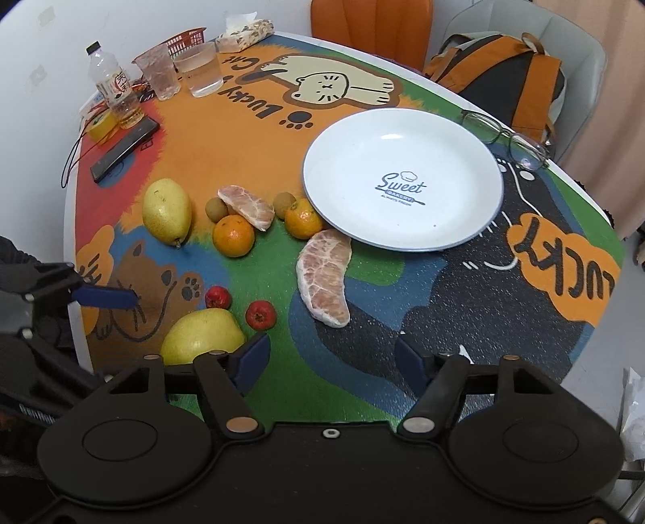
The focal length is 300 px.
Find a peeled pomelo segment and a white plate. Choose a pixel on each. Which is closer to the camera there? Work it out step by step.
Peeled pomelo segment: pixel (324, 276), depth ≈ 25.8 cm
White plate: pixel (403, 169), depth ≈ 32.2 cm
Compare the depths: 25.8 < 32.2
Closer: peeled pomelo segment
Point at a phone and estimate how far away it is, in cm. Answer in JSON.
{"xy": [123, 149], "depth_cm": 43.4}
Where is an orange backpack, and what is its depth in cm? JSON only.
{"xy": [504, 77], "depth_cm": 48.2}
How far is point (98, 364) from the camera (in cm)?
25.5
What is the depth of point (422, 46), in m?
0.803
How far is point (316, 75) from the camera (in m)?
0.473
